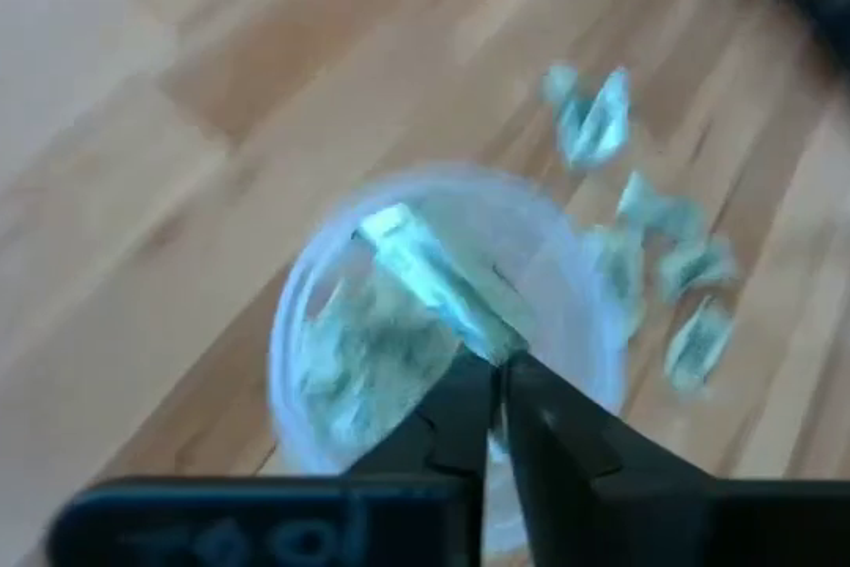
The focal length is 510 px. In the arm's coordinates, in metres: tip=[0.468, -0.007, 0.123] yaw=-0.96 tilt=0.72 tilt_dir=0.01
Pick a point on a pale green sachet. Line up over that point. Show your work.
Pale green sachet: at (698, 344)
Spot straight below the gripper: (358, 391)
Gap right in the picture ≈ 0.196 m
Gap up in the picture ≈ 0.027 m
Picture right, in the arm's axes = (cos(yaw), sin(yaw)) = (cos(-0.96), sin(-0.96)) = (0.574, -0.819)
Picture up, in the arm's axes = (-sin(yaw), cos(yaw)) = (0.819, 0.574)
Move = gap right × picture right + gap up × picture up = 0.196 × (0.574, -0.819) + 0.027 × (0.819, 0.574) = (0.135, -0.145) m
Target = tip + move = (0.468, -0.007) + (0.135, -0.145) = (0.603, -0.152) m
Distance to move = √(0.135² + (-0.145)²) = 0.198 m
Lined up to begin with (within 0.02 m)? 0.198 ≥ 0.02, so no
